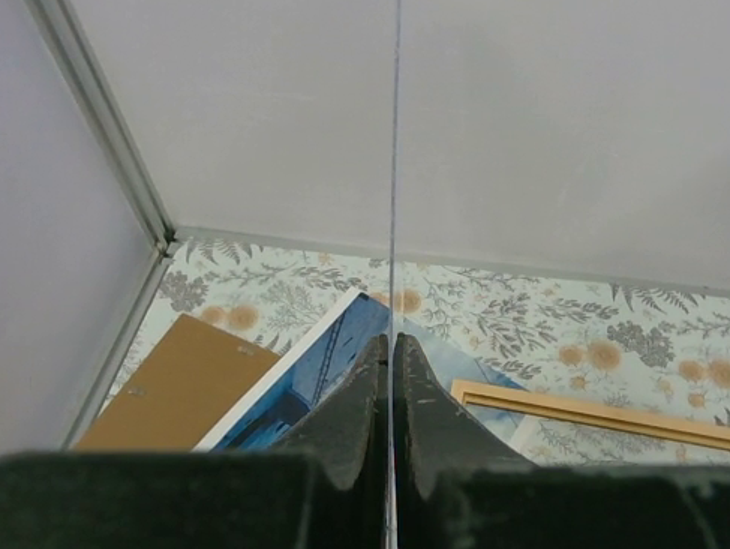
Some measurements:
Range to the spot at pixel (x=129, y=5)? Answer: 62.0 centimeters
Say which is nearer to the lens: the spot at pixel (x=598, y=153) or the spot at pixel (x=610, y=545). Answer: the spot at pixel (x=610, y=545)
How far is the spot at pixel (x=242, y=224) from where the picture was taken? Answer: 86.6 centimeters
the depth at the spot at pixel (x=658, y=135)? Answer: 61.4 centimeters
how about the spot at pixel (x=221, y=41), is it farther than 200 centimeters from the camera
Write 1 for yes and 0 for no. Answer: 0
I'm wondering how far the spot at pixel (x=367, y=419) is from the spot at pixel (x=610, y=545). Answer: 6.4 centimeters
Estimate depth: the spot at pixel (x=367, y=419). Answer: 9.2 centimeters
